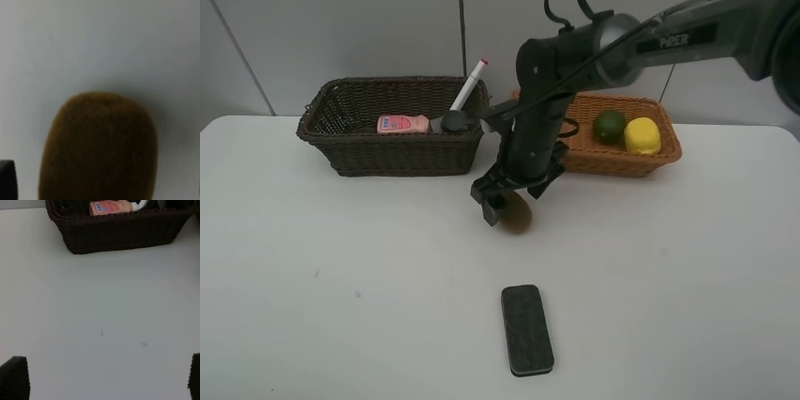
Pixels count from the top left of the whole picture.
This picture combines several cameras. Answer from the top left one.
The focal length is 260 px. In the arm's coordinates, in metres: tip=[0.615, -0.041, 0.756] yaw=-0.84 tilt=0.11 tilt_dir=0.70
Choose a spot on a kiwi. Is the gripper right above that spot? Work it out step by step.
Kiwi: pixel (99, 151)
Where the gripper would land: (109, 171)
Gap right in the picture ≈ -0.004 m
Gap up in the picture ≈ 0.010 m
Picture right, in the arm's axes = (cos(yaw), sin(yaw)) = (cos(-0.84), sin(-0.84)) = (0.667, -0.745)
Picture up, in the arm's axes = (-sin(yaw), cos(yaw)) = (0.745, 0.667)
Move = gap right * picture right + gap up * picture up = -0.004 * (0.667, -0.745) + 0.010 * (0.745, 0.667) = (0.005, 0.010) m
Goal = tip + move = (0.615, -0.041) + (0.005, 0.010) = (0.620, -0.031) m
Length of the move = sqrt(0.005^2 + 0.010^2) = 0.011 m
Lined up (within 0.02 m)? 0.011 < 0.02, so yes
